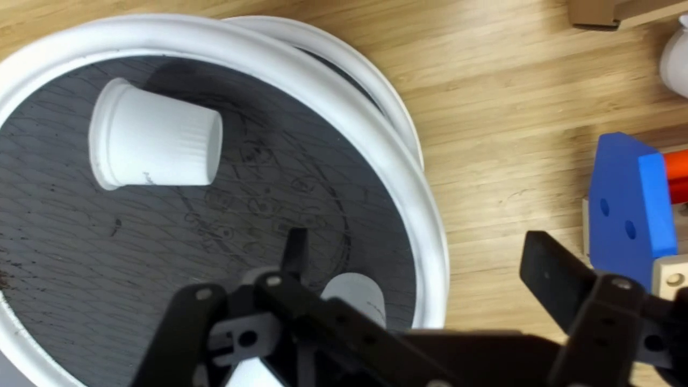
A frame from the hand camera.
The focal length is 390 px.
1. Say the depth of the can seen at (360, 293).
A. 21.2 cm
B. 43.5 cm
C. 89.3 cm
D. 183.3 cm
A
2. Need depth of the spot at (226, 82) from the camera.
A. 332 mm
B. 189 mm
B
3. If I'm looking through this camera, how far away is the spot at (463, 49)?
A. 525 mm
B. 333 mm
B
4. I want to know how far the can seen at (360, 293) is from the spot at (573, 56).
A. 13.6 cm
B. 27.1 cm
B
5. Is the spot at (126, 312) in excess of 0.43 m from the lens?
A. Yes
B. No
B
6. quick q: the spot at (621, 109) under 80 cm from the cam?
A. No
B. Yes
B
